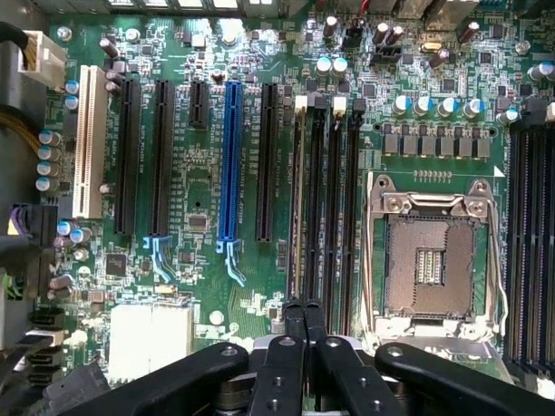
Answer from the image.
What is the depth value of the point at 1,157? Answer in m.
About 0.190 meters.
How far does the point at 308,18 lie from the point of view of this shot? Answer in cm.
Roughly 21.1 centimeters from the viewpoint.
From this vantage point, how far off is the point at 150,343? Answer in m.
The depth is 0.198 meters.
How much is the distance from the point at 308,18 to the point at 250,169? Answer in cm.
~9.6 centimeters
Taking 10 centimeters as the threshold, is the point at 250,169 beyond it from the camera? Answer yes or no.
Yes.
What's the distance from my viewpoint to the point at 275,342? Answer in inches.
4.5 inches from the camera.
